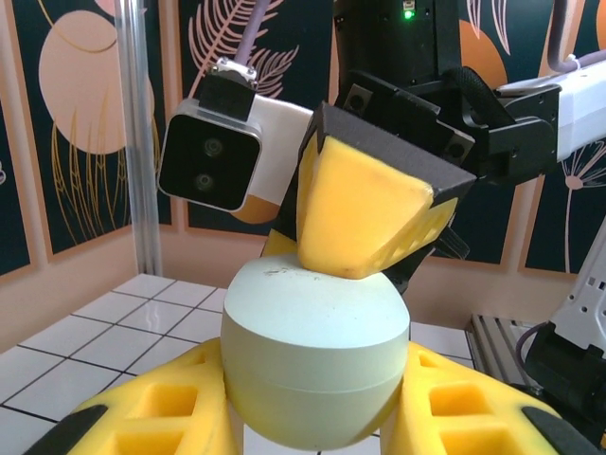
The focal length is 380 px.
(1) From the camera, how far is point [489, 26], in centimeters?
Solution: approximately 59.9 cm
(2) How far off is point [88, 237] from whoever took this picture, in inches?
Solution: approximately 28.5 in
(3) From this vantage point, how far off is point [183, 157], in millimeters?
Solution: approximately 168 mm
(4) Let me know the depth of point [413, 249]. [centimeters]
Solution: approximately 11.9 cm
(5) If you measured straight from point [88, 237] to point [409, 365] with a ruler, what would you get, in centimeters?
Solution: approximately 78.1 cm
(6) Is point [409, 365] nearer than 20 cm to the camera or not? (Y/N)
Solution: Y
